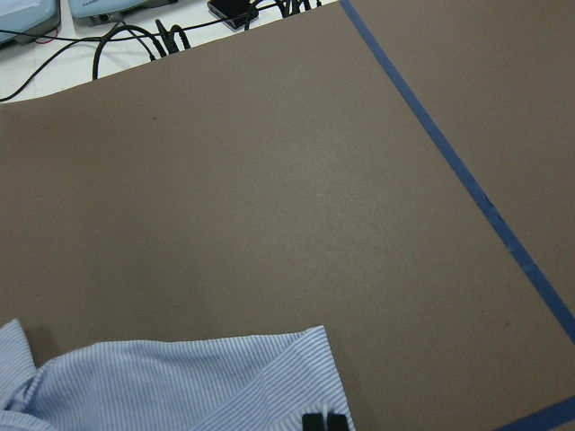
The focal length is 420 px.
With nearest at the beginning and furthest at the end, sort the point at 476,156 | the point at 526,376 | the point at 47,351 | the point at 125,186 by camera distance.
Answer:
the point at 526,376
the point at 47,351
the point at 476,156
the point at 125,186

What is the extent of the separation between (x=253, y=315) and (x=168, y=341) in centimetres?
5.9

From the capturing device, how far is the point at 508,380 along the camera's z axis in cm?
23.8

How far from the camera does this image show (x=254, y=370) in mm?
255

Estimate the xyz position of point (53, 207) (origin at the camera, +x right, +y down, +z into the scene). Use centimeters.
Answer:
(-19.2, -0.5, 33.9)

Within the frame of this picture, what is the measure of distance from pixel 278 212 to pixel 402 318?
0.115m

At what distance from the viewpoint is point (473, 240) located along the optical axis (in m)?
0.283

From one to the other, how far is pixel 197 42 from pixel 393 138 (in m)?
0.383

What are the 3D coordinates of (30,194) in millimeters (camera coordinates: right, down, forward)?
(-217, -17, 349)

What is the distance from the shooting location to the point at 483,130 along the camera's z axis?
1.079 feet

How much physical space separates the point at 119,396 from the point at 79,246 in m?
0.120

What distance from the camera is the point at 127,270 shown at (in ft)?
0.992

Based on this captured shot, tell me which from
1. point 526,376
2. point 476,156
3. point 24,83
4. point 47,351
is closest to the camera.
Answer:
point 526,376

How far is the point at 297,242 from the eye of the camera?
29.8cm

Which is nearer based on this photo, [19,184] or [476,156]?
[476,156]

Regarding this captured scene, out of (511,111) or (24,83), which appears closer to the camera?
(511,111)

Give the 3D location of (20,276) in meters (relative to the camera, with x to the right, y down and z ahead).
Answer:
(-0.201, 0.046, 0.310)

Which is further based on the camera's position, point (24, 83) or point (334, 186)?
point (24, 83)

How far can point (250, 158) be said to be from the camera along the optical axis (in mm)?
342

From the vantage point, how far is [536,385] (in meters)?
0.235

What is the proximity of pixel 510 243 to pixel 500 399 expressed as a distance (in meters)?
0.100

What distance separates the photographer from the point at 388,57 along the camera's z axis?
38.3cm

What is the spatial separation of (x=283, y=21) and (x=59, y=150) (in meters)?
0.251
